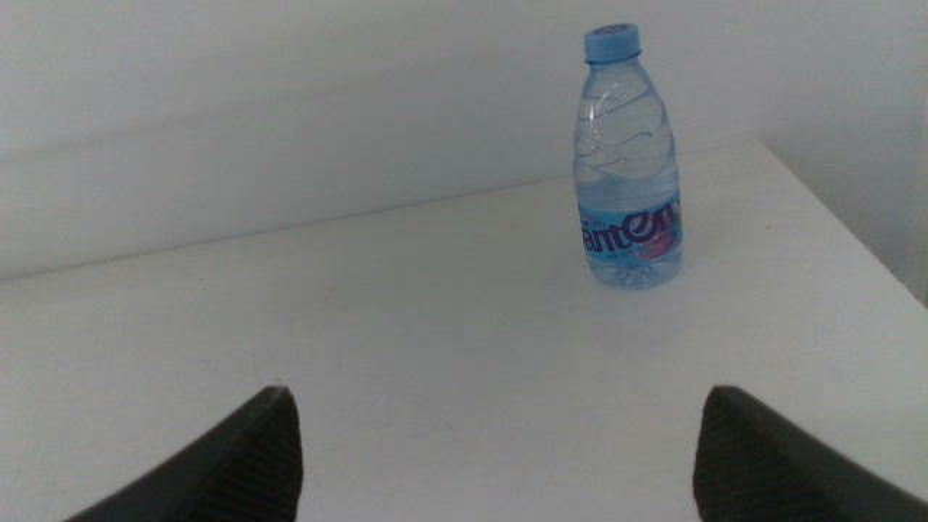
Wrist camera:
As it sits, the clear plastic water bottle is 0.164 meters tall.
